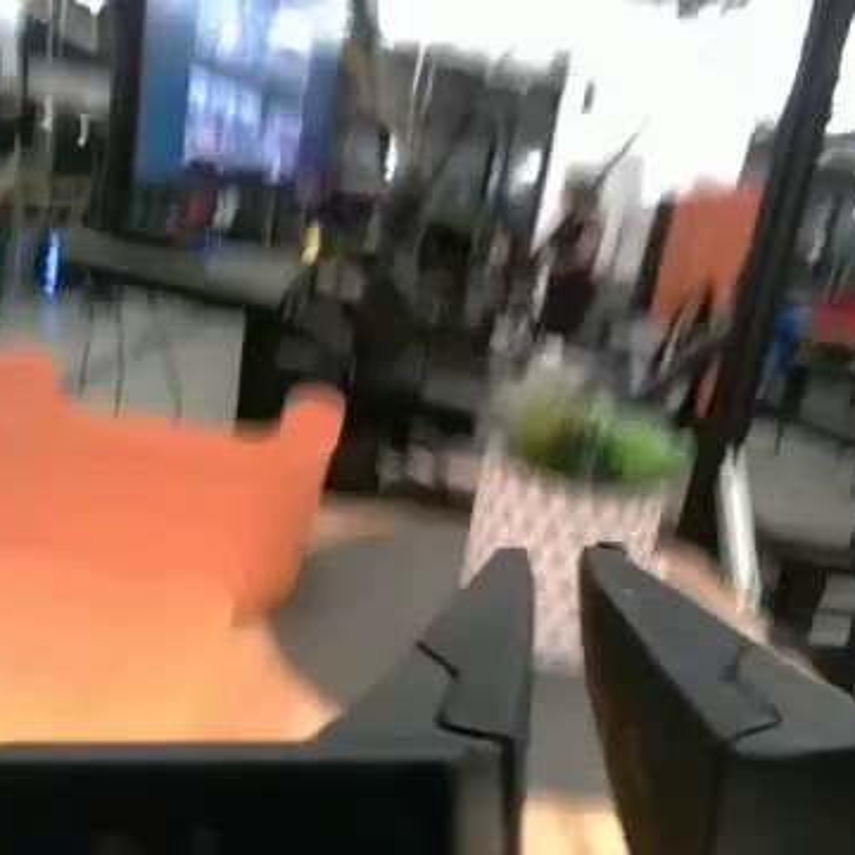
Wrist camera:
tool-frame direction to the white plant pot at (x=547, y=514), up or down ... Down
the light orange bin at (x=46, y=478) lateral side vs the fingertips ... Left
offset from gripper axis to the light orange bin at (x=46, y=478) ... 26.4 cm left, 12.1 cm down
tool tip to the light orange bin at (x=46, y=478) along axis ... 31.5 cm
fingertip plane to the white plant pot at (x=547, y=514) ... 34.8 cm
